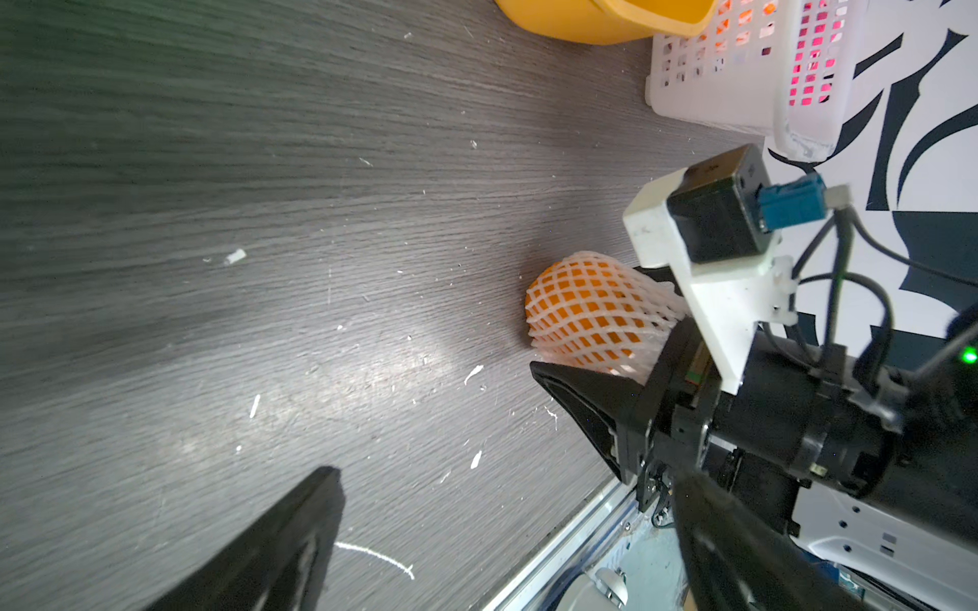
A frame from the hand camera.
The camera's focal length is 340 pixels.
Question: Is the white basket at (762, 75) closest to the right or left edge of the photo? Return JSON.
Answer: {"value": "right"}

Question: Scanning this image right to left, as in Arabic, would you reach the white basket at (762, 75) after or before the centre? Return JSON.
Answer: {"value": "before"}

